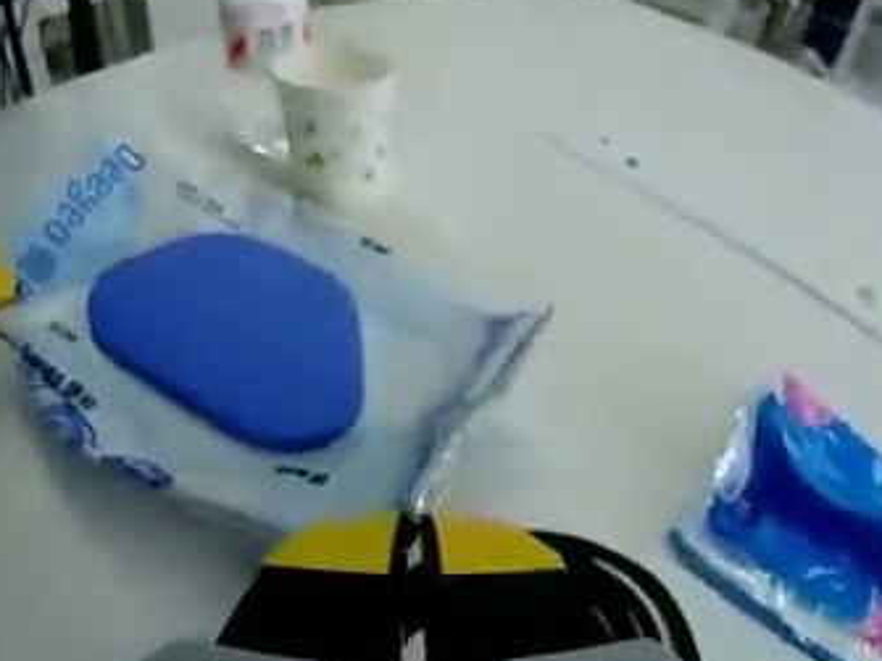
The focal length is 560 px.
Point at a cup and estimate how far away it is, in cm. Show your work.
Pixel: (346, 172)
Opposite edges: (285, 123), (390, 123)
Span in pixels = 390 - 285 = 105 px
Physical span ≈ 5.8 cm
Distance = focal length · physical span / span in pixels = 560 · 5.8 / 105 = 30.9 cm
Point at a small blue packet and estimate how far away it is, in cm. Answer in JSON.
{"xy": [791, 514], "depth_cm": 15.9}
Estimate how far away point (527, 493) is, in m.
0.190
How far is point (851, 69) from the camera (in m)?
1.278
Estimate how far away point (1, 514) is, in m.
0.164
